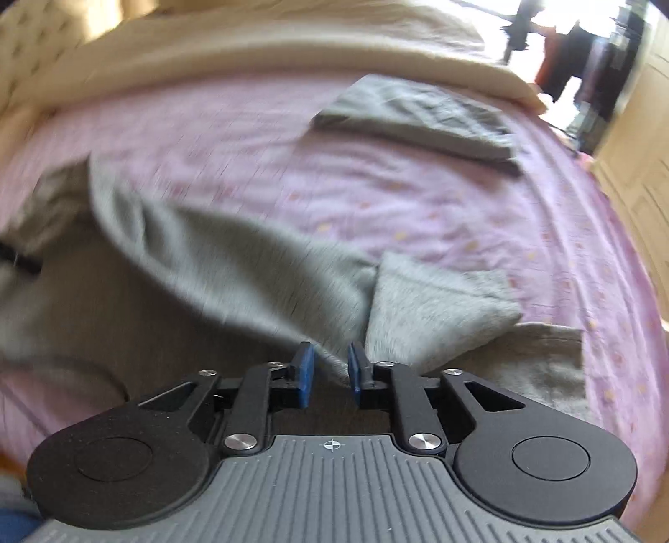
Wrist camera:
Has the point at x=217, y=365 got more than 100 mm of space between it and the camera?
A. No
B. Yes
B. Yes
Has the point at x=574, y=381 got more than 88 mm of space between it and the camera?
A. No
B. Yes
B. Yes
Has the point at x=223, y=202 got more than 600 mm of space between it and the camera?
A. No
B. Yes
A. No
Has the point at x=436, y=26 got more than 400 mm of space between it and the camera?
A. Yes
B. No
A. Yes
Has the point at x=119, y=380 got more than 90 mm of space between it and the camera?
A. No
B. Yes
B. Yes
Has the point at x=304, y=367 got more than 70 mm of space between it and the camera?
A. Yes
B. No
A. Yes
